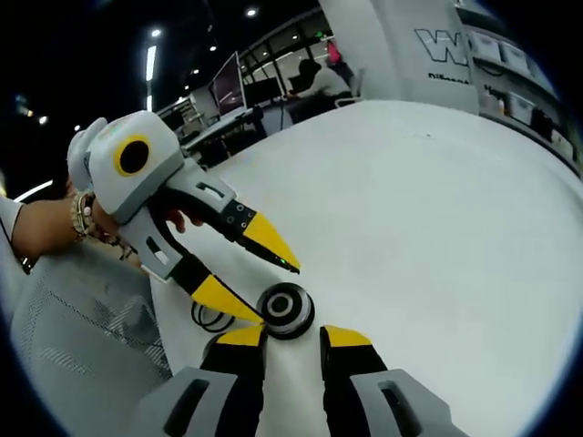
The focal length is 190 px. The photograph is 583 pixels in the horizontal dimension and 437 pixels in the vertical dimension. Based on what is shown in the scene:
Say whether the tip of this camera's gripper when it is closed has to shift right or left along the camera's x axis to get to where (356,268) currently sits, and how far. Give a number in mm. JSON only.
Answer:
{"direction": "right", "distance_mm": 49}

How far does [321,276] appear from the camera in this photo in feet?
0.53

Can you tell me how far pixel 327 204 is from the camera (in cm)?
23.2

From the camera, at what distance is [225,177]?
41.8 centimetres

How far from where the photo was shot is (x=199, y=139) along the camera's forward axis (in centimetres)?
50.6

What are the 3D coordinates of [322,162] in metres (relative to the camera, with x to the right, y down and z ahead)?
(0.050, -0.124, 0.328)

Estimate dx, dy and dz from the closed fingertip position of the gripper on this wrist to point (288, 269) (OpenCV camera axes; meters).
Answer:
(-0.008, -0.035, 0.010)

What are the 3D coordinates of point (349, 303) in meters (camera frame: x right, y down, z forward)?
(0.042, 0.055, 0.136)

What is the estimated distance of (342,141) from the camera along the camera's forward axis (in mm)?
385

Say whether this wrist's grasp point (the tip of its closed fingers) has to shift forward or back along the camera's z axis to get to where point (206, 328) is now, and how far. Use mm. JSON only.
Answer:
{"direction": "forward", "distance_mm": 25}

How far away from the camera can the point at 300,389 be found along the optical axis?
0.320 ft

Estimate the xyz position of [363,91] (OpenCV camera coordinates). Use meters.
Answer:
(0.712, -1.454, 1.512)

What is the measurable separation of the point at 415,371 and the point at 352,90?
232.7 cm

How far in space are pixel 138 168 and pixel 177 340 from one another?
0.16 m

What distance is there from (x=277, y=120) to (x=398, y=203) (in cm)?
199.4

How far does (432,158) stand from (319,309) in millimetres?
304

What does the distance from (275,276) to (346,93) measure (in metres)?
2.17

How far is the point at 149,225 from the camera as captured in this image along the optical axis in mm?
112

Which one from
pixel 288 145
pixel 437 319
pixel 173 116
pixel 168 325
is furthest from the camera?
pixel 173 116

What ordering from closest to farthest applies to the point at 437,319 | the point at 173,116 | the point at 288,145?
the point at 437,319 < the point at 288,145 < the point at 173,116

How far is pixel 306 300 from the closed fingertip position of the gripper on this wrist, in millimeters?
14

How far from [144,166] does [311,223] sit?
0.17 meters

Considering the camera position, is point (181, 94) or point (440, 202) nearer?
point (440, 202)

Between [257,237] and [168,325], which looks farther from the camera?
[168,325]

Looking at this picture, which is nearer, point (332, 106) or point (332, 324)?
point (332, 324)

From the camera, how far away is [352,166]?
0.29 meters

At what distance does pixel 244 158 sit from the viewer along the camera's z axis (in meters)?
0.48
